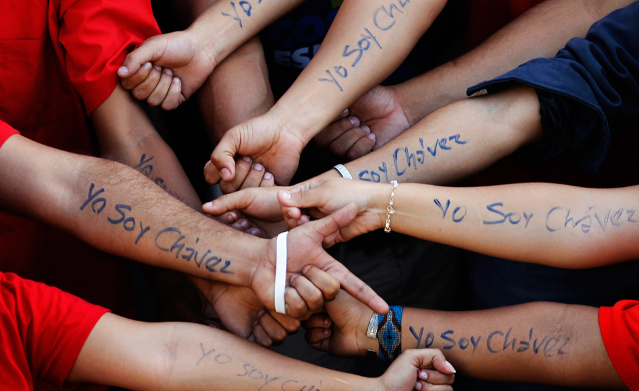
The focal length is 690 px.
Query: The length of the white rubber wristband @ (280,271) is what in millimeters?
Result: 81
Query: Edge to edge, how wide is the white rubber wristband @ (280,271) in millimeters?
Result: 11
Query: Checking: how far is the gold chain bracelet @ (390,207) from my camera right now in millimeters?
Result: 735
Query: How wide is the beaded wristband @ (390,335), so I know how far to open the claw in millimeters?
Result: 25
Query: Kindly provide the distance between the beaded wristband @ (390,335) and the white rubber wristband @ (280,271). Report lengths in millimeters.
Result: 143
